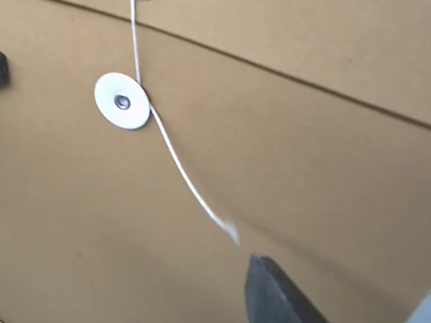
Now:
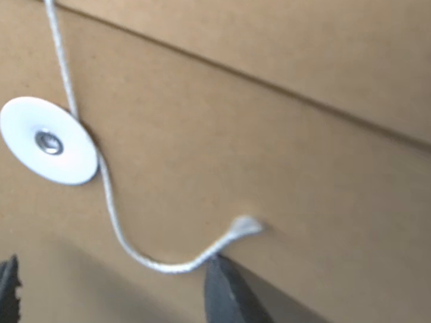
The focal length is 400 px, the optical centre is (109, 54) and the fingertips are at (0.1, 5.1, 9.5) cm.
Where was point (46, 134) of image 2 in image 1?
[121, 96]
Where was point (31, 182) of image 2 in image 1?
[107, 130]
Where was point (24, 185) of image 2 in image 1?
[102, 133]
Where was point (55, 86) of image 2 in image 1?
[130, 66]
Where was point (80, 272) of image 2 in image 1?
[134, 203]
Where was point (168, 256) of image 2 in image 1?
[196, 181]
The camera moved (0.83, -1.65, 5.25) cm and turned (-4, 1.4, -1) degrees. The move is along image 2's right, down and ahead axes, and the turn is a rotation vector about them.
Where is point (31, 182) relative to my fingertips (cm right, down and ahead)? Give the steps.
Match in image 1: (107, 130)
Lens distortion: small
Corrected for the turn = (107, 130) rotated by (4, -1.4, 1) degrees = (96, 101)
Disparity in y = 101 - 182 = -81 px
Pixels from centre = 101 - 54 = 47 px
Depth = (focal length * move down - pixels from centre * move ahead) / disparity = (400 * (-1.65) - 47 * 5.25) / (-81) = (-660 - 246.75) / (-81) = -906.75 / (-81) = 11.2 cm
Right of the camera ≈ -2.2 cm
Down from the camera ≈ 3.3 cm
From the fingertips = (right, down, depth) - fingertips = (-2.2, 3.3, 11.2) - (0.1, 5.1, 9.5) = (-2.3, -1.8, 1.7) cm
Between the fingers? no
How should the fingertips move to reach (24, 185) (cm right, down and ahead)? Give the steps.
Match in image 1: (102, 133)
Lens distortion: small
Corrected for the turn = (102, 133) rotated by (4, -1.4, 1) degrees = (91, 104)
Disparity in y = 104 - 185 = -81 px
Pixels from centre = 104 - 54 = 50 px
Depth = (focal length * move down - pixels from centre * move ahead) / disparity = (400 * (-1.65) - 50 * 5.25) / (-81) = (-660 - 262.5) / (-81) = -922.5 / (-81) = 11.4 cm
Right of the camera ≈ -2.4 cm
Down from the camera ≈ 3.5 cm
From the fingertips = (right, down, depth) - fingertips = (-2.4, 3.5, 11.4) - (0.1, 5.1, 9.5) = (-2.5, -1.6, 1.9) cm
Between the fingers? no
